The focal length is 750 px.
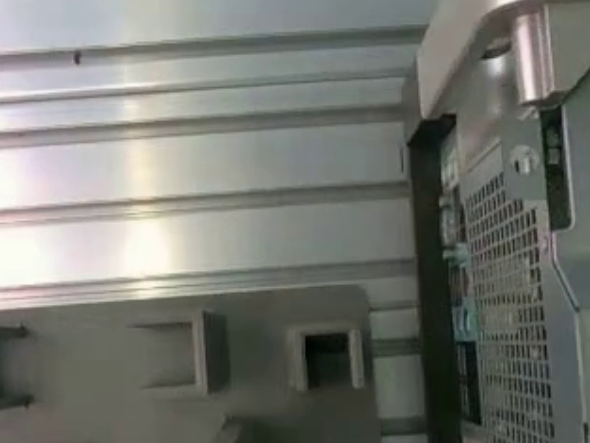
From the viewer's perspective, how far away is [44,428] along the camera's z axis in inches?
13.94

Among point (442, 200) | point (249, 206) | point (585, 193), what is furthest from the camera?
point (249, 206)

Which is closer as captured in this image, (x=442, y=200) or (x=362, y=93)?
(x=442, y=200)

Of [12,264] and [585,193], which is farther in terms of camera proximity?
[12,264]

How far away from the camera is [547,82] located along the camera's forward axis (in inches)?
8.72

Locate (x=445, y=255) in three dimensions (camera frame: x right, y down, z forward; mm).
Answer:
(71, 16, 350)

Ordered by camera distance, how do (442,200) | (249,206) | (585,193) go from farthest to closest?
(249,206) → (442,200) → (585,193)

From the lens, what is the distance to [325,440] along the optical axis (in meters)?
0.36

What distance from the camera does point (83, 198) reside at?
0.38 m

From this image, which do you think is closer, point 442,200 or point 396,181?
point 442,200

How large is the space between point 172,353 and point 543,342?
190mm

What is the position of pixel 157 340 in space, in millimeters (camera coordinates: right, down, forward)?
(-67, 58, 361)

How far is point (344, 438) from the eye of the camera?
1.169 feet

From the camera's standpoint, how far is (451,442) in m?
0.35

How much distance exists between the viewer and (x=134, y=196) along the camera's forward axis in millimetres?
380

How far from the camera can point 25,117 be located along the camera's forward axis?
1.265ft

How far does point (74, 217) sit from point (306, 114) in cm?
12.8

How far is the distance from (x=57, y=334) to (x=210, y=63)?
0.512ft

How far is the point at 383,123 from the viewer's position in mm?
387

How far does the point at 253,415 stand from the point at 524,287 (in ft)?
0.53

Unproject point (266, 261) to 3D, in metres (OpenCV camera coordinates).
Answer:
(-0.014, 0.020, 0.375)

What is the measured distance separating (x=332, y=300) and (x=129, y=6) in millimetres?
182

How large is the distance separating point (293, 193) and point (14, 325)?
150 millimetres
